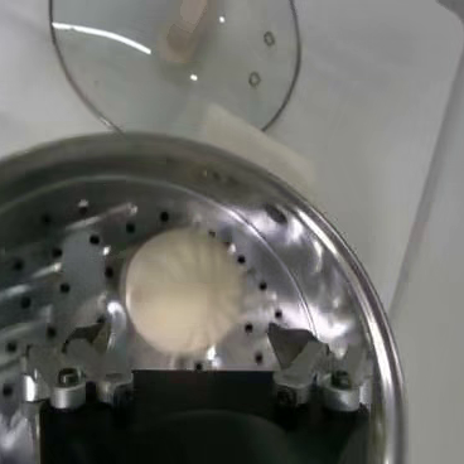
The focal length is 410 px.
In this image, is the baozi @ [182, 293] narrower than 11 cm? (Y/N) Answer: Y.
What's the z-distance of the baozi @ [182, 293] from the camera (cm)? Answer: About 23.5 cm.
